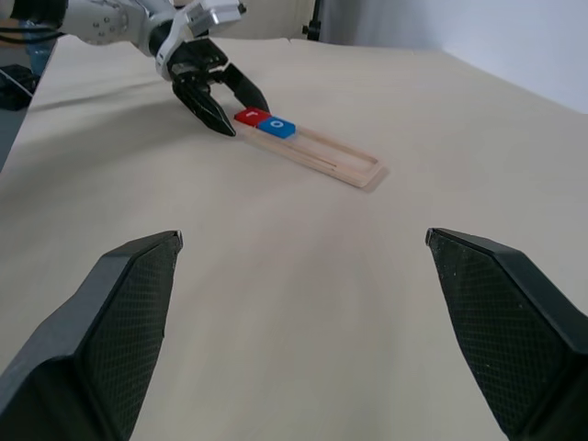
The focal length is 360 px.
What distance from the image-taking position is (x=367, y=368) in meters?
0.192

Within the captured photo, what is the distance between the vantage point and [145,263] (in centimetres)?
7.7

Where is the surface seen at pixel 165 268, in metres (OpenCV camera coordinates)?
(-0.031, 0.012, 0.091)

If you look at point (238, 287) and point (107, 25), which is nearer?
point (238, 287)

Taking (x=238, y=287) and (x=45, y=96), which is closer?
(x=238, y=287)

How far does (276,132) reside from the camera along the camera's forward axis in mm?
396

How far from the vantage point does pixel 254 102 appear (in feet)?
1.406

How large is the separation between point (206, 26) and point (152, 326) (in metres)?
0.355

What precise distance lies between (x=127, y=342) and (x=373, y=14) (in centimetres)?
118.0

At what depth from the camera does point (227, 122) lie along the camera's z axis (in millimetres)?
387

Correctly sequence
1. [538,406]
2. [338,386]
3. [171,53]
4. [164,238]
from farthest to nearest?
[171,53]
[338,386]
[164,238]
[538,406]

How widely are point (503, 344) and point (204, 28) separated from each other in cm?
38.3

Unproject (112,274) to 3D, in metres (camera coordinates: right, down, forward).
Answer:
(-0.033, 0.010, 0.068)

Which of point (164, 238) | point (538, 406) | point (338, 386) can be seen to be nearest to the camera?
point (538, 406)

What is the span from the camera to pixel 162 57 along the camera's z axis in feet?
1.246

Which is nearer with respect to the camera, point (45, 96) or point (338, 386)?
point (338, 386)

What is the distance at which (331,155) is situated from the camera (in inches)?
14.93

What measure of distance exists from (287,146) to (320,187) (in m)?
0.075

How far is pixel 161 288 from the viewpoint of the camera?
8.8 centimetres

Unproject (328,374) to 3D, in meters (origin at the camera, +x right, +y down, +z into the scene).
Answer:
(0.021, 0.082, 0.191)

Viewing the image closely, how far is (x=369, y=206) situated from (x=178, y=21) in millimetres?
268

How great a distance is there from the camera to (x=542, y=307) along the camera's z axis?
62 mm

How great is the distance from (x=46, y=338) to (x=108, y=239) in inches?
8.68
